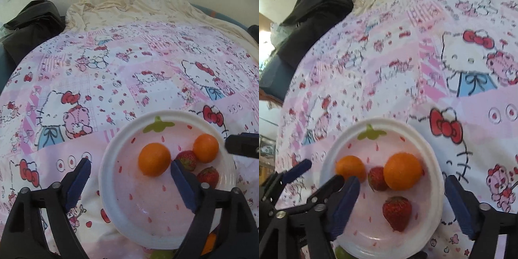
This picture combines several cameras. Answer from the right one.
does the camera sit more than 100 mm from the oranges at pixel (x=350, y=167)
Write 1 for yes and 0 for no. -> 1
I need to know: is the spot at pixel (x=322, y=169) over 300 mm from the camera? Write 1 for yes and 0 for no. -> 0
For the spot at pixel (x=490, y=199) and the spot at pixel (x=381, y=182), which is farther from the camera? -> The spot at pixel (x=381, y=182).
